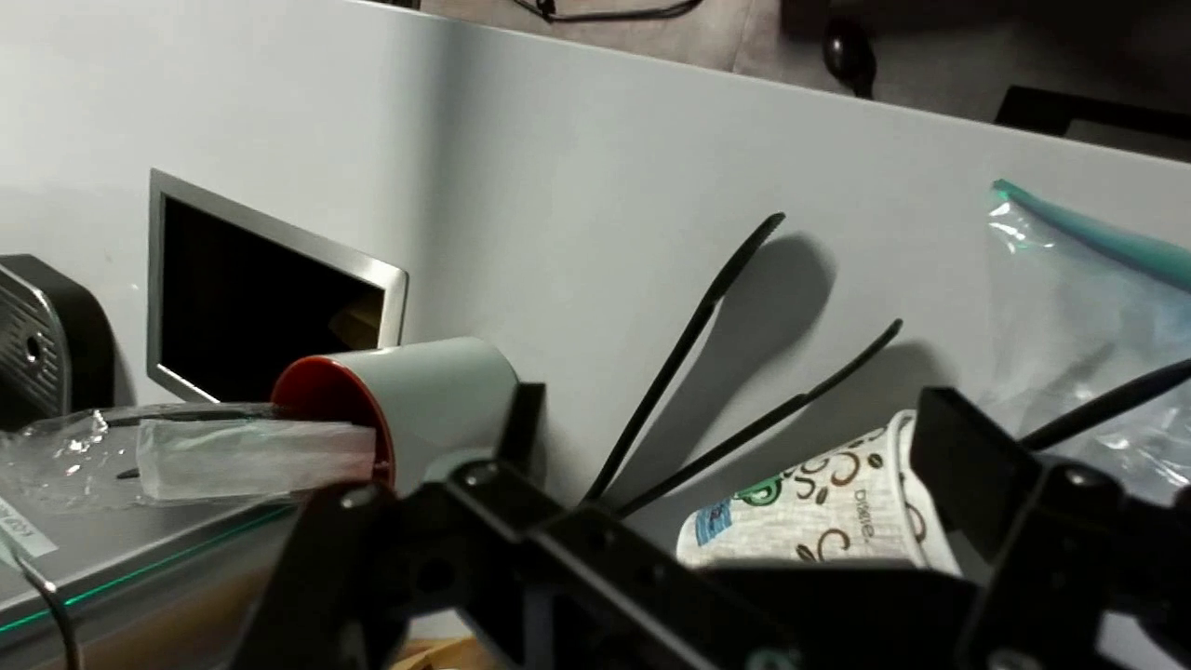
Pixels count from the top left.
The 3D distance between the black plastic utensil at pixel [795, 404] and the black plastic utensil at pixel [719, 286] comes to 0.07m.
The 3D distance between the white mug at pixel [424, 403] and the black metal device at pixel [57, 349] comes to 0.49m.
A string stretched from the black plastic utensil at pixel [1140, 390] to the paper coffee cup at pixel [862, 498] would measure 0.12m.
